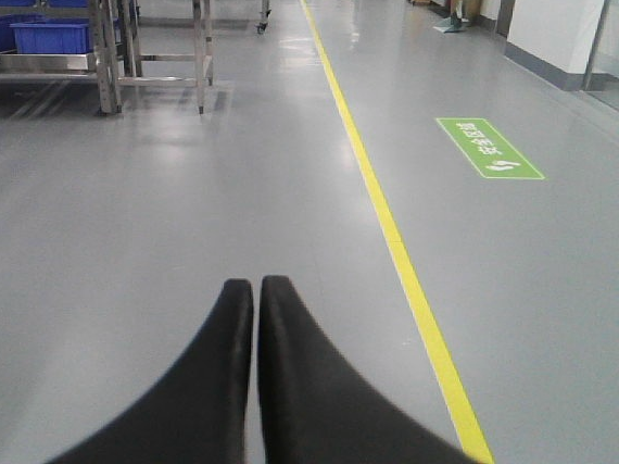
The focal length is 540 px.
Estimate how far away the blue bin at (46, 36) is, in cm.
253.9
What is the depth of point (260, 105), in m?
3.098
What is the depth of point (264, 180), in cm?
223.8
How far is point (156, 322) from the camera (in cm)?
147.1
